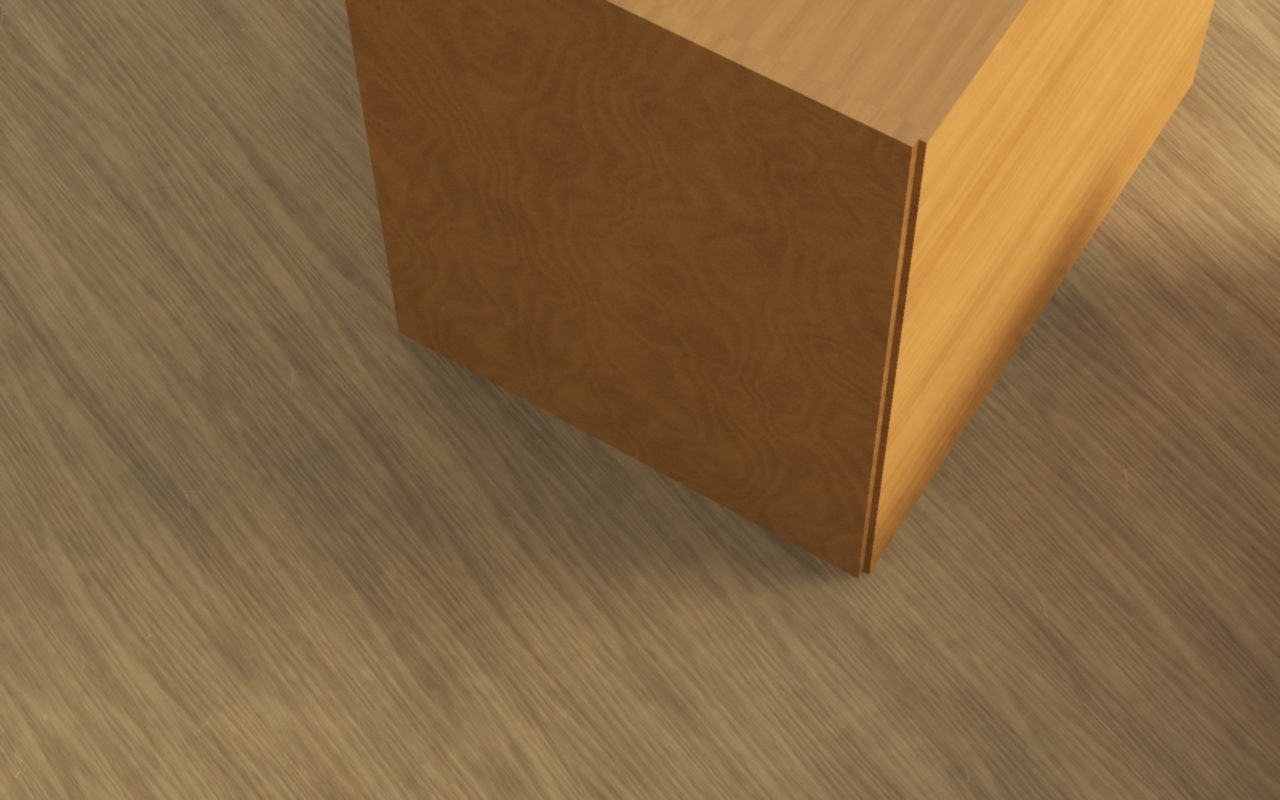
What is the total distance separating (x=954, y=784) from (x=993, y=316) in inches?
8.57

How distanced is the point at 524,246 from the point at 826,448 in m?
0.164

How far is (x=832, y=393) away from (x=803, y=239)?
102mm

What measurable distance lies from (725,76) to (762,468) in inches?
10.77

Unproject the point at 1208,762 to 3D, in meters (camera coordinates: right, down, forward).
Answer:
(0.260, 0.166, 1.202)

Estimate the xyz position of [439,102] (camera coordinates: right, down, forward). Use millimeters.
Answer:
(-87, -128, 1134)

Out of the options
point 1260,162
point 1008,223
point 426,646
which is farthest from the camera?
point 1260,162

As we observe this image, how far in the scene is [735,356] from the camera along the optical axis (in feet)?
3.797

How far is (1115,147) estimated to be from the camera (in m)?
1.301

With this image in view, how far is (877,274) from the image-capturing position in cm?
104.4

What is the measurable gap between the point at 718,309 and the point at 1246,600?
0.308 meters

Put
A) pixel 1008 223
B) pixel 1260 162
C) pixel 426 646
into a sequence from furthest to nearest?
pixel 1260 162 > pixel 426 646 > pixel 1008 223

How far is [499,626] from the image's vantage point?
1242mm

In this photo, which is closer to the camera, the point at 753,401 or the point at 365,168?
the point at 753,401

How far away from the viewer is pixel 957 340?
1181 mm

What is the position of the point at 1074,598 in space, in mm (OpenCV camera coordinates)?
(206, 94, 1247)

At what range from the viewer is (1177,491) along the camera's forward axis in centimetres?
127.7

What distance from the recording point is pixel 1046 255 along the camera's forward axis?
127.3cm

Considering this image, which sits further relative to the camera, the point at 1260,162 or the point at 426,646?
the point at 1260,162

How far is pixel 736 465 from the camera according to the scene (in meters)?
1.235

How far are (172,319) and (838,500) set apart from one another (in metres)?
0.365

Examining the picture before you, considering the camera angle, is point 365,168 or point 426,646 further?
point 365,168

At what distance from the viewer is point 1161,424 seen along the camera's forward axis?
1.297 m
